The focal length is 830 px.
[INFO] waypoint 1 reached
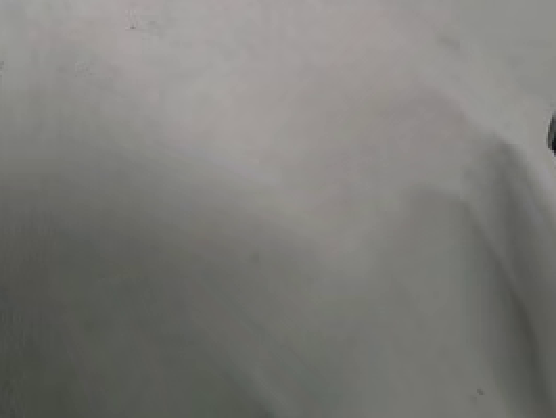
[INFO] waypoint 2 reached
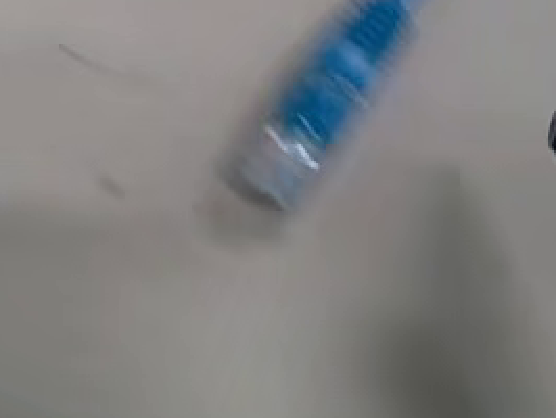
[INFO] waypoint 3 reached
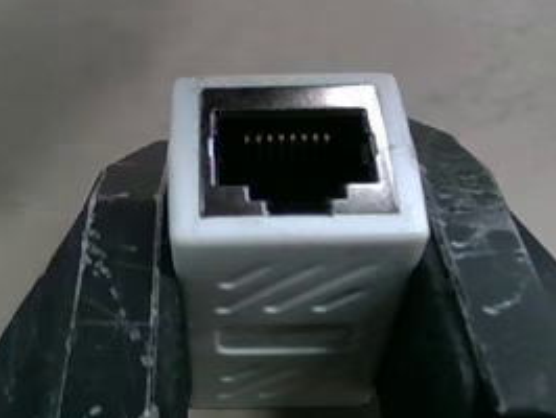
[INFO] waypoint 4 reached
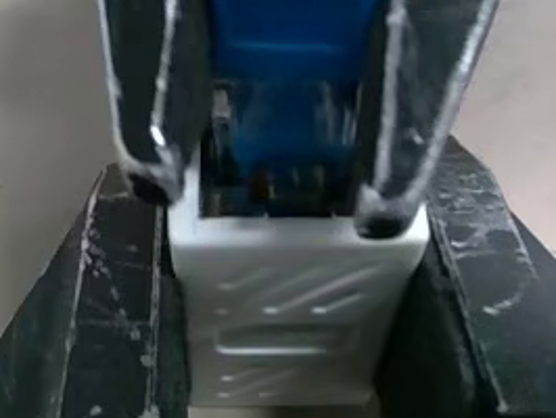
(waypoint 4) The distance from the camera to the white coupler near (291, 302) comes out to 7.3 cm.
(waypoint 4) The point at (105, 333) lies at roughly 6.2 cm from the camera.
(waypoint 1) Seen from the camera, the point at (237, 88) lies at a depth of 11.8 cm.
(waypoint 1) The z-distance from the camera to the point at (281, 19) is 12.4 cm.
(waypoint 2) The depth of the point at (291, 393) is 10.9 cm.
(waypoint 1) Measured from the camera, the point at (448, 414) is 10.3 cm away.
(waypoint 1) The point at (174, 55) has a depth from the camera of 11.9 cm.
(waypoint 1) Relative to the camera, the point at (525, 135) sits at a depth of 12.0 cm.
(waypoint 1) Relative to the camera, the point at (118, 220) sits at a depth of 10.6 cm.
